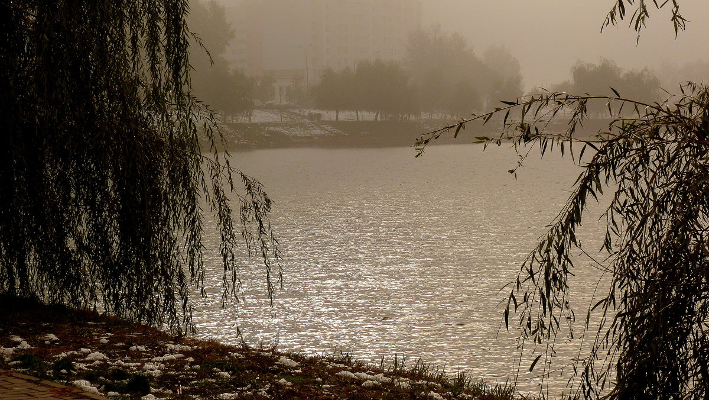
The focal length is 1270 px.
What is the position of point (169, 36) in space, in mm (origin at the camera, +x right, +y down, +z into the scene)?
(-1931, -1703, 13242)

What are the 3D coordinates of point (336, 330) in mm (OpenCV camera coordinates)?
(-250, 1806, 17609)

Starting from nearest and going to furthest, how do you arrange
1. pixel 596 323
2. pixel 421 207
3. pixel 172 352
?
pixel 172 352, pixel 596 323, pixel 421 207

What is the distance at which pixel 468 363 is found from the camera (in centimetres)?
1495

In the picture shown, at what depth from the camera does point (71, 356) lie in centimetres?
1057

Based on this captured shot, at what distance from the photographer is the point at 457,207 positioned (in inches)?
1734

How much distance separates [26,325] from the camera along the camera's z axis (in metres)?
12.6

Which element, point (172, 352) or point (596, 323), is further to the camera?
point (596, 323)

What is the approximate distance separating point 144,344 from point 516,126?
242 inches

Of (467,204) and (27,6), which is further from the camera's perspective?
(467,204)

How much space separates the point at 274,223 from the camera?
121 feet

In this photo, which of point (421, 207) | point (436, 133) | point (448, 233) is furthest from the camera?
point (421, 207)

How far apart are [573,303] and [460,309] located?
1.78m

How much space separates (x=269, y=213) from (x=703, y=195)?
34296 mm

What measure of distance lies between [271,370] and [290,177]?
5458 centimetres

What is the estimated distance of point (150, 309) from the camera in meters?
13.7

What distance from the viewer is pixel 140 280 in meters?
13.2

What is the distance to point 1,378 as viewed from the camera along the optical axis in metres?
8.44

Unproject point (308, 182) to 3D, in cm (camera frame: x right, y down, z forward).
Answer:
(-219, -83, 6069)

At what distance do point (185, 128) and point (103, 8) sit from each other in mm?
2252

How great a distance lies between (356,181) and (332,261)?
35.6 meters

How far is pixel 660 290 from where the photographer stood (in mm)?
6680

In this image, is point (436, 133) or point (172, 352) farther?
point (172, 352)
